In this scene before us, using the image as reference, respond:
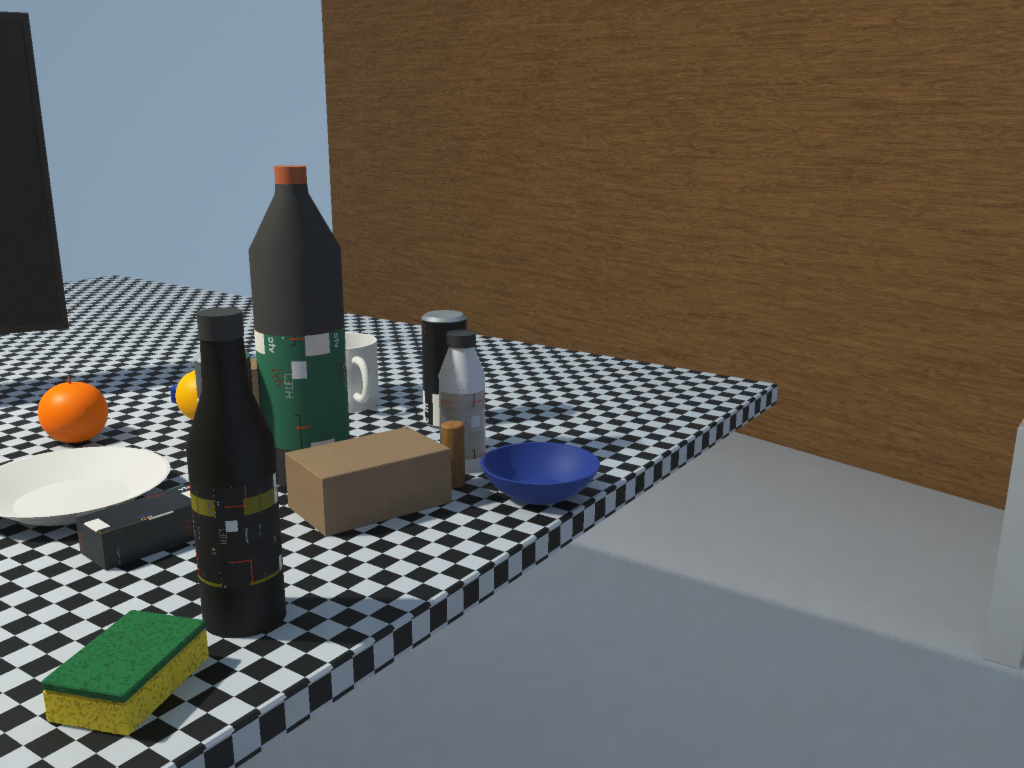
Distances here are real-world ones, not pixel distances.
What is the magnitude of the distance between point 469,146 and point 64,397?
161.00 inches

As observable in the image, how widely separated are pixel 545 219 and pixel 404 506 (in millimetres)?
3847

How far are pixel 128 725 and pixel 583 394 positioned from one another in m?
0.791

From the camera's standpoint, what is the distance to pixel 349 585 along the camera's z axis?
2.482 ft

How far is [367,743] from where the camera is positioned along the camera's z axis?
79.77 inches

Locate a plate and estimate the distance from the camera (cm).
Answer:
(76, 483), 95.1 cm

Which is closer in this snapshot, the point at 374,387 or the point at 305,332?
the point at 305,332

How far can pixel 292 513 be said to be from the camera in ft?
2.924

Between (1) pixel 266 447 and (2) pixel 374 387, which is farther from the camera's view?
(2) pixel 374 387

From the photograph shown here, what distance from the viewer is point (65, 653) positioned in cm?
66.1

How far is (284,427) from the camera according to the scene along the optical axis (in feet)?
3.070

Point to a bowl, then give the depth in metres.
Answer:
(539, 469), 0.973 metres

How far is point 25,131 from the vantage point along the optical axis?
1.128m

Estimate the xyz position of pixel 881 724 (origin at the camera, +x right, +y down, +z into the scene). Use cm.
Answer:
(81.1, 74.7, 209.3)

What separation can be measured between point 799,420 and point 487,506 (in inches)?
120.88

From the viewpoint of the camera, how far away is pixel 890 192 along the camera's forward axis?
331.1cm

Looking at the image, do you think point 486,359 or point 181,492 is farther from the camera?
point 486,359

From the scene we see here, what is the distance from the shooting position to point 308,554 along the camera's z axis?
809 millimetres

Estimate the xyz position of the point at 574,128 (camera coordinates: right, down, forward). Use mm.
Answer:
(286, -1169, 4363)
